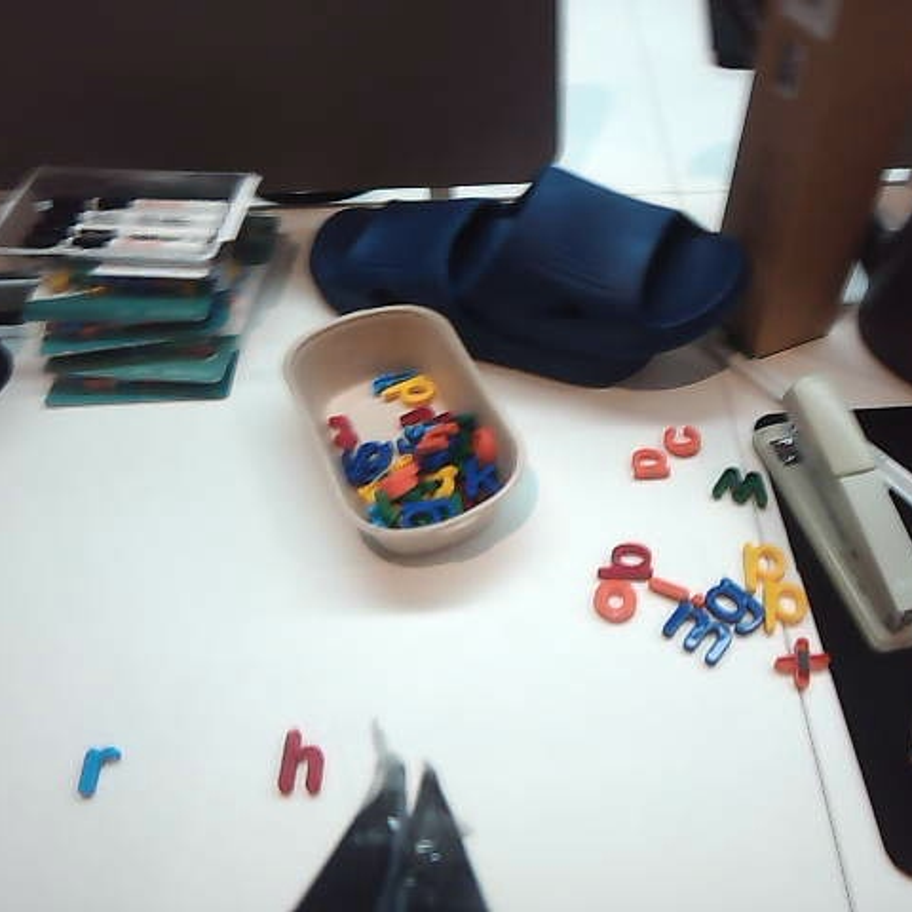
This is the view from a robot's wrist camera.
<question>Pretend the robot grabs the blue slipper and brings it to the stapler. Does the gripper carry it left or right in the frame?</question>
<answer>right</answer>
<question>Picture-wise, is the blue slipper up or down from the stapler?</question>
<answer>up</answer>
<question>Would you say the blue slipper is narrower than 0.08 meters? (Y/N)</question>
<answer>N</answer>
